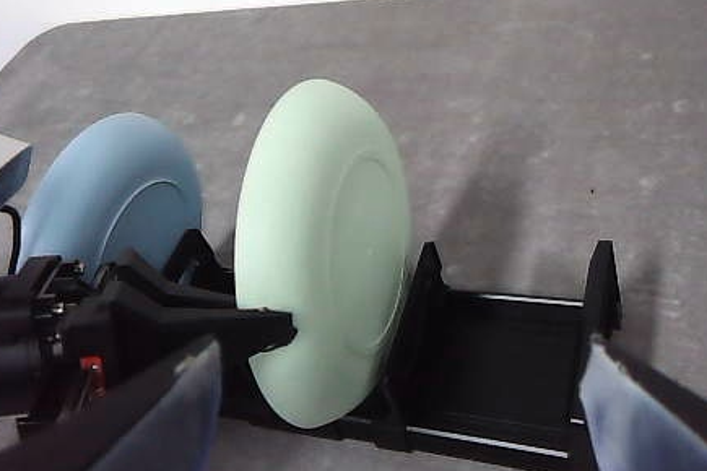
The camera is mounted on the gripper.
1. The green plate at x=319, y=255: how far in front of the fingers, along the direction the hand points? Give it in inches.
8.1 inches
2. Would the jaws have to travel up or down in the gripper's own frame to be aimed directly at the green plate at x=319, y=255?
down
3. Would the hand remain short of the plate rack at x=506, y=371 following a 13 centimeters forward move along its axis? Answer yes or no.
yes
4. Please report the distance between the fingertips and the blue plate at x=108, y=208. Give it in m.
0.355 meters
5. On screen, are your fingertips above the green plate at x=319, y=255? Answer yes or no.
no
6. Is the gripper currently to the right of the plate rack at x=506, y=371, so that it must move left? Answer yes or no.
no
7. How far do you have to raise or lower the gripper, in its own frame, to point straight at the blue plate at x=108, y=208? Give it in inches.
3.3 inches down
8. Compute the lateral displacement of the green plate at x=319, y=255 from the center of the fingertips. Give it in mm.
40 millimeters left
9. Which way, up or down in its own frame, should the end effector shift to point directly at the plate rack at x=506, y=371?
down
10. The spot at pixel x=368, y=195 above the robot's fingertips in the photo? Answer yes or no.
yes
